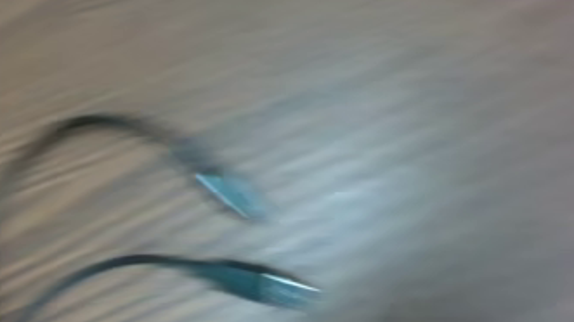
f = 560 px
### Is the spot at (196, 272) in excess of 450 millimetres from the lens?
no

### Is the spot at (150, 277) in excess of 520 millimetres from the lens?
no

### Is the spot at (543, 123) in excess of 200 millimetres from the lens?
yes

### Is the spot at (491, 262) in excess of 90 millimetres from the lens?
yes

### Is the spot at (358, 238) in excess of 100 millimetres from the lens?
yes

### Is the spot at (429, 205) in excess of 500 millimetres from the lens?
no

